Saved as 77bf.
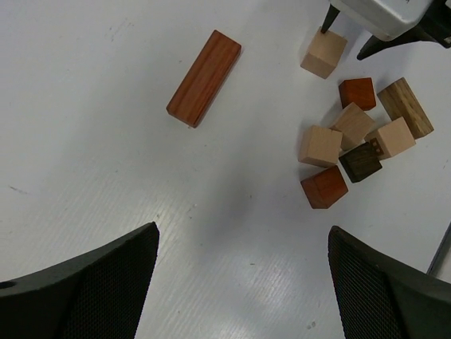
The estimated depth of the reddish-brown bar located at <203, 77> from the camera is 0.285 m.
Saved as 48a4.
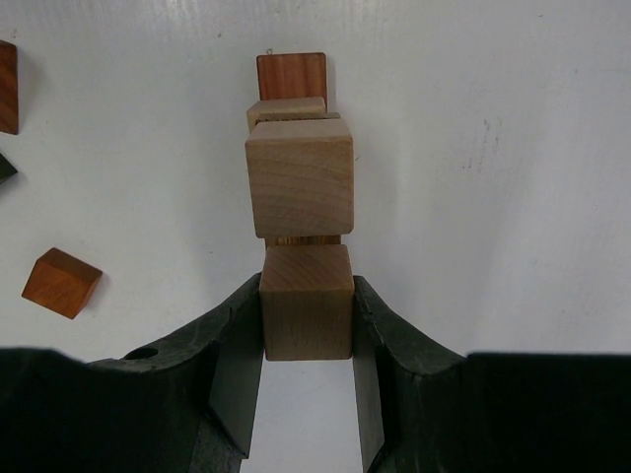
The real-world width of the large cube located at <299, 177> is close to 0.029 m.
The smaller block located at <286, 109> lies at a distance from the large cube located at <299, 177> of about 0.046 m.
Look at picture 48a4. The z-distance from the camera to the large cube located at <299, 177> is 0.109 m.
